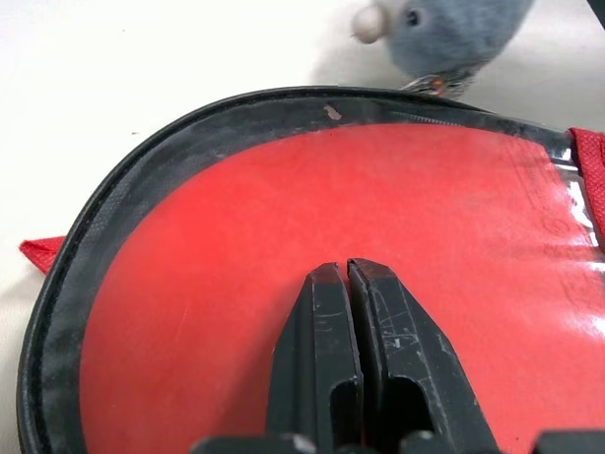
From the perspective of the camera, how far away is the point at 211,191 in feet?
0.408

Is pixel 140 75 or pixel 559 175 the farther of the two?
pixel 140 75

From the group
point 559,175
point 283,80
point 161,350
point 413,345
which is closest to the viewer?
point 413,345

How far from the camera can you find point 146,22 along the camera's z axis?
0.772 ft

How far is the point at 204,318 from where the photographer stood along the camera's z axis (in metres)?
0.100

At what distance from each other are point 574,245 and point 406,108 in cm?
7.5

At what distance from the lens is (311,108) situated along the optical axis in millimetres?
148

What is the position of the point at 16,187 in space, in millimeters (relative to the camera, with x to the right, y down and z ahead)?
(-111, -15, 150)

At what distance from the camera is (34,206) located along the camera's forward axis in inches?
5.68

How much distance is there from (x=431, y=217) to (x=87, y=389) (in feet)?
0.348

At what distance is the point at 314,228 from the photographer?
0.118 metres

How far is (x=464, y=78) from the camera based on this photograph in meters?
0.170

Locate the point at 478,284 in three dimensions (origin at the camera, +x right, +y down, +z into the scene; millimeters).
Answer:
(50, 16, 110)

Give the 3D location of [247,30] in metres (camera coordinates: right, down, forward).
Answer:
(-0.032, -0.114, 0.224)

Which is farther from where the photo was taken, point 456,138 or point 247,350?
point 456,138

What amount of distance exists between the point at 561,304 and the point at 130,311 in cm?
11.8

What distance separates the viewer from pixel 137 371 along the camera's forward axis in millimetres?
93

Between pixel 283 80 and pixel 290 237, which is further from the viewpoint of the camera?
pixel 283 80

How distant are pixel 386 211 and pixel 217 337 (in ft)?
0.209

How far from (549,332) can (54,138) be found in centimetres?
19.8

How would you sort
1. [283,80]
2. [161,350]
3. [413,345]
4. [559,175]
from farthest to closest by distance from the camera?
[283,80] > [559,175] > [161,350] > [413,345]

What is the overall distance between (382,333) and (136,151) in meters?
0.099

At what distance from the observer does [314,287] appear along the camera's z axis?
82 millimetres
